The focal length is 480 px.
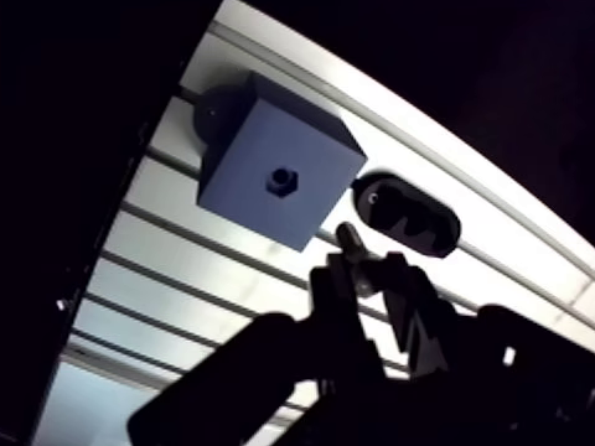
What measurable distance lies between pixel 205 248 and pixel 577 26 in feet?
4.51

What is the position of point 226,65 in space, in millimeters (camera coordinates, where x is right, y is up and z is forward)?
(-47, 106, 304)

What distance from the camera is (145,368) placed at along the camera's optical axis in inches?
17.36

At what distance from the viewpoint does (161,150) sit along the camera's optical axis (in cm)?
32.9

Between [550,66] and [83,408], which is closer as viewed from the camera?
[83,408]

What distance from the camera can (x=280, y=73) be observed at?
1.027ft

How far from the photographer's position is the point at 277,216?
0.945 ft

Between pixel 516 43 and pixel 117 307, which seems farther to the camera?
pixel 516 43

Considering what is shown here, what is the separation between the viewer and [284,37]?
11.77 inches

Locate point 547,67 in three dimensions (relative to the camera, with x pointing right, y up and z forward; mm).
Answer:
(753, 466, 1233)

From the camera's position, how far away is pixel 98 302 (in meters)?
0.39

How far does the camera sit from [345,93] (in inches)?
12.82

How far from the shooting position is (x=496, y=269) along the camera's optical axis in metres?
0.43

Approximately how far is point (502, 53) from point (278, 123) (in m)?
1.19

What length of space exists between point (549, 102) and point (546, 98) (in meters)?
0.02

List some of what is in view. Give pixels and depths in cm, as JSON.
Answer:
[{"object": "blue-grey block", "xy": [298, 133], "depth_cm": 26.2}, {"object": "slotted table", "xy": [193, 265], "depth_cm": 38.3}]

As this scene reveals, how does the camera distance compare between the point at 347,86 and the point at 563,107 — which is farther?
the point at 563,107

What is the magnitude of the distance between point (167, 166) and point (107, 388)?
0.25 m
